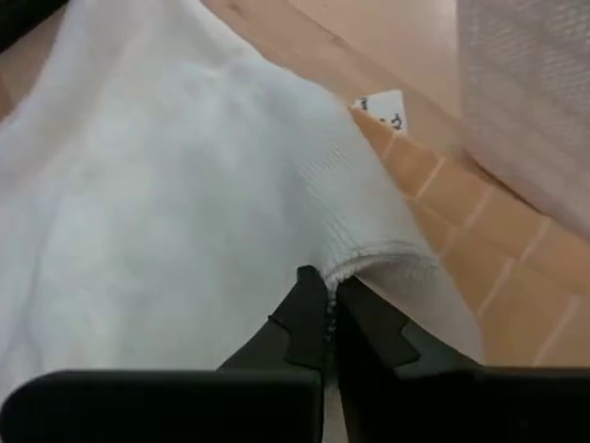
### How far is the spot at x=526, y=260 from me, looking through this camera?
Approx. 19 centimetres

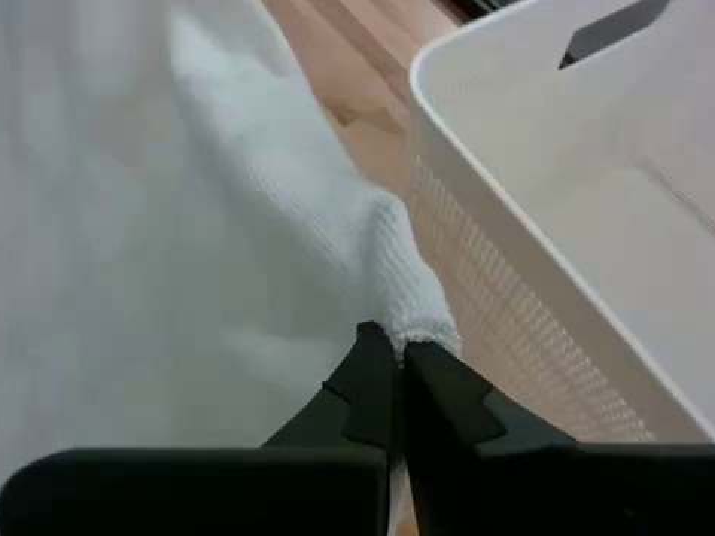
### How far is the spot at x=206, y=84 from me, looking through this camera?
Approx. 25 centimetres

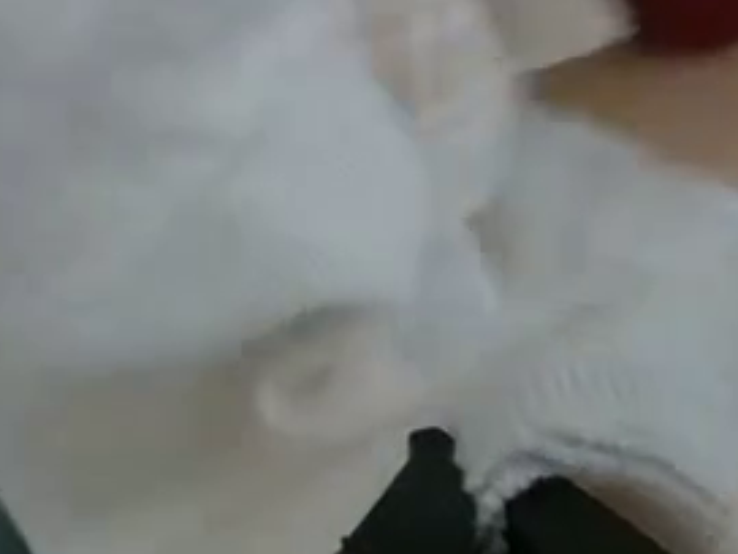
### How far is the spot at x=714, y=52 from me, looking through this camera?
Approx. 34 centimetres

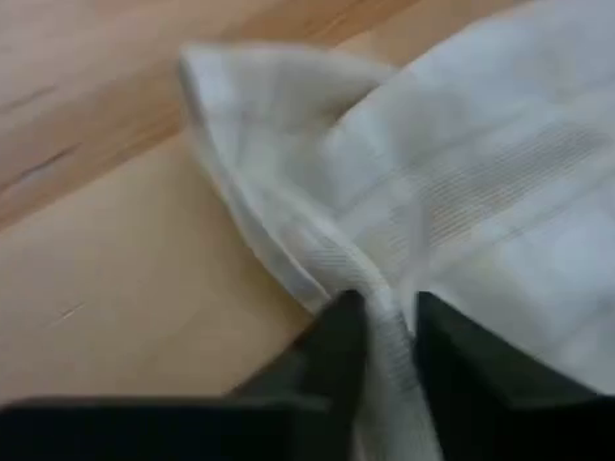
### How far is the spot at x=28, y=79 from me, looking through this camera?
Approx. 12 centimetres

